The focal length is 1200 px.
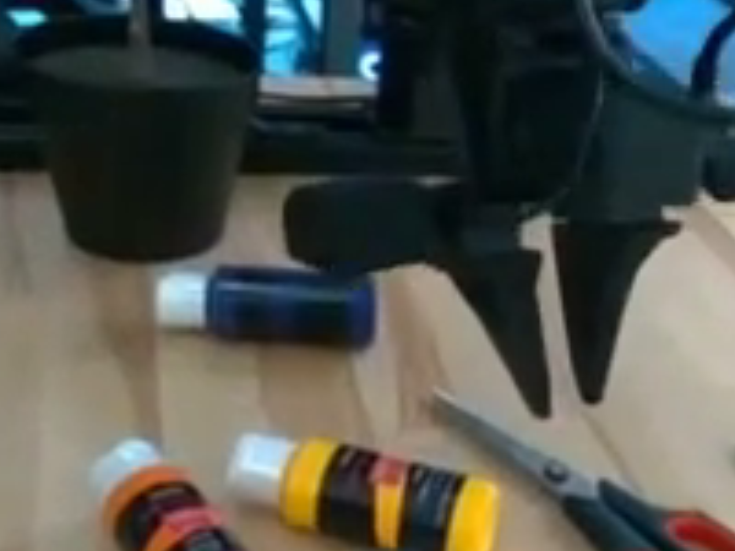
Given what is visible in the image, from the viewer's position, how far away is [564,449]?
1.690ft

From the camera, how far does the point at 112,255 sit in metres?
0.644

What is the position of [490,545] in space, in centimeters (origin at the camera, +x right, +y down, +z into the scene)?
(4.7, 10.3, 45.3)

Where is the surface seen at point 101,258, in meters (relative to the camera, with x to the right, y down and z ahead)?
(-0.131, -0.006, 0.646)

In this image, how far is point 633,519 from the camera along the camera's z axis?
454 millimetres

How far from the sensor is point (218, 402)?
21.01 inches

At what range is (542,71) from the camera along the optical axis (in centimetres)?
38.7

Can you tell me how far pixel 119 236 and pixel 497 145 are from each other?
28.4cm

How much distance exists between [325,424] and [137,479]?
112mm

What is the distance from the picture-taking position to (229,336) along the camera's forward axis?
57.8 centimetres

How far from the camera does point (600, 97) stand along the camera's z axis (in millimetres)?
381

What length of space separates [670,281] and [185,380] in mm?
283

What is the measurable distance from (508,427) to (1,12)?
423mm

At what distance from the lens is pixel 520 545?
1.488 feet

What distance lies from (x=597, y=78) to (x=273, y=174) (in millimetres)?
408

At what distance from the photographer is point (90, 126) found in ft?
1.966

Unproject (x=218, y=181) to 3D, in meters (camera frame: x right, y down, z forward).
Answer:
(-0.072, -0.046, 0.639)
